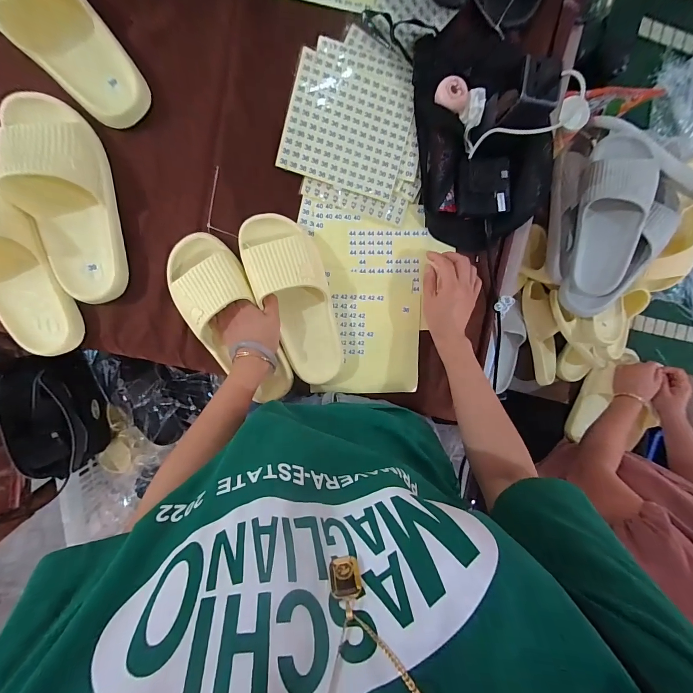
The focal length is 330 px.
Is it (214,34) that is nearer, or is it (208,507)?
(208,507)

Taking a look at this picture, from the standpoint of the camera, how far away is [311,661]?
0.535 feet

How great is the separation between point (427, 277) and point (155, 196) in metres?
0.402

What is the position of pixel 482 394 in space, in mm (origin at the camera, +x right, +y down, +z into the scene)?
(185, 66, 444)

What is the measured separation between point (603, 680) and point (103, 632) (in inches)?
10.11

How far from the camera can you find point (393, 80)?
1.612 ft

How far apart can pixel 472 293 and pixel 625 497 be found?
1.619 feet

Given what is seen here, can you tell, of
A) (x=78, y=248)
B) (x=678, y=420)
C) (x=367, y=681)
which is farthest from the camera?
(x=678, y=420)

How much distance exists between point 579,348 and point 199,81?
34.48 inches

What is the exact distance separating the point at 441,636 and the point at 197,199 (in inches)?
21.37

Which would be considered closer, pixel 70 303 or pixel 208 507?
pixel 208 507

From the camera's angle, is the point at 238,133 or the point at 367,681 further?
the point at 238,133

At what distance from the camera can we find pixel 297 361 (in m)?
0.495

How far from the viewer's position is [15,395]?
730 millimetres

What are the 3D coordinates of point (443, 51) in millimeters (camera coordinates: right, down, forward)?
(143, -430, 492)

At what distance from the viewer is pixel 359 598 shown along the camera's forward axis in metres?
0.189

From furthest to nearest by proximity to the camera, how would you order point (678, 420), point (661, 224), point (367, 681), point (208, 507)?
point (678, 420)
point (661, 224)
point (208, 507)
point (367, 681)

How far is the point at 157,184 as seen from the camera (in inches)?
18.69

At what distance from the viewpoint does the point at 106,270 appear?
1.499ft

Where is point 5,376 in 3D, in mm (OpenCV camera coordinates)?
(-726, 65, 718)

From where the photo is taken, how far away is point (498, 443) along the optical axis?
1.370 feet

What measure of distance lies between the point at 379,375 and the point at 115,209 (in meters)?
0.442

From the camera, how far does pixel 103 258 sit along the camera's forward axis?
454 mm
